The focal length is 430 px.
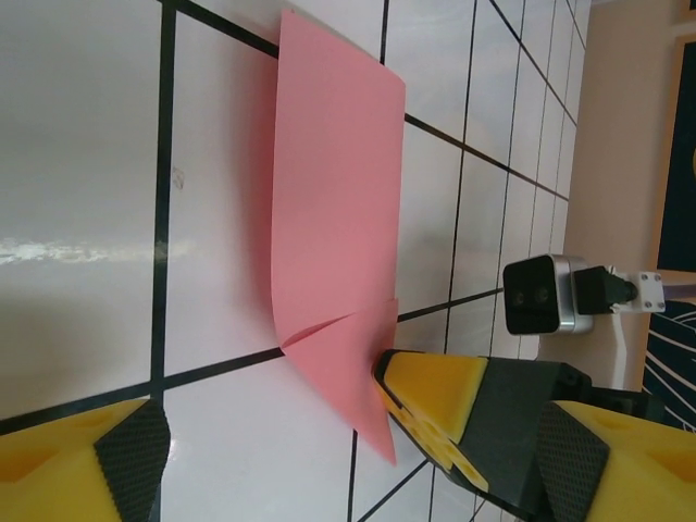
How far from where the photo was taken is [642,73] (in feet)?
1.976

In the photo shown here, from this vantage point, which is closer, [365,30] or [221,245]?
[221,245]

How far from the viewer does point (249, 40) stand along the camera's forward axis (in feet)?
0.419

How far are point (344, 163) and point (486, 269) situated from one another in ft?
0.659

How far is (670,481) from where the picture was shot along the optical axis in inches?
2.39

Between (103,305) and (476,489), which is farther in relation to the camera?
(476,489)

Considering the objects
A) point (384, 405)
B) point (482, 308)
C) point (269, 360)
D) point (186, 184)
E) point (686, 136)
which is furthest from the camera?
point (686, 136)

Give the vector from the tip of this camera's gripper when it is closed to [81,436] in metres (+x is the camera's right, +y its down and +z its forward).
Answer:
(-0.047, -0.004, -0.020)

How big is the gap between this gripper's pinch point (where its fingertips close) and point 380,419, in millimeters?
124

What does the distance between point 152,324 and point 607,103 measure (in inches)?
28.16

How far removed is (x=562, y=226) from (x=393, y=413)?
0.462m

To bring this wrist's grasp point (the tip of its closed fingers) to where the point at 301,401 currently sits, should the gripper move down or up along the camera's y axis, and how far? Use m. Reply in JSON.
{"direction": "down", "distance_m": 0.019}

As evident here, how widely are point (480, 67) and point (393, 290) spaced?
0.169 metres

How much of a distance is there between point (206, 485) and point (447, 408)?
3.55 inches

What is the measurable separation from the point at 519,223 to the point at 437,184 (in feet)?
0.605

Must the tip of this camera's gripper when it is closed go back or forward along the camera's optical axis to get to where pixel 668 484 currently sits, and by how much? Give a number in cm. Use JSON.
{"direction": "back", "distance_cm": 3.4}

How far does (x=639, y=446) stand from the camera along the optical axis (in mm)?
70

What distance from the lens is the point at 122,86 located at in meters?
0.100

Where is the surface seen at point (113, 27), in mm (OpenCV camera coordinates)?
(-53, -54, 97)

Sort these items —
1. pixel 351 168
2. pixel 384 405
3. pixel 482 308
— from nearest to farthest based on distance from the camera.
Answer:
pixel 351 168
pixel 384 405
pixel 482 308

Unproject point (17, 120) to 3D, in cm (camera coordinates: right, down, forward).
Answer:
(-6.5, -2.9, 8.5)

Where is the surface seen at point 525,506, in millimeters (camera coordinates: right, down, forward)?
(68, 92, 161)

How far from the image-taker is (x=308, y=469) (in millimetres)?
174

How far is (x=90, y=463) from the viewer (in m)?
0.069

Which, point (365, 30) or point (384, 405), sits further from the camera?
point (384, 405)

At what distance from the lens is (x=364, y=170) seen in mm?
180

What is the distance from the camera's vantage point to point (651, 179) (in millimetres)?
596
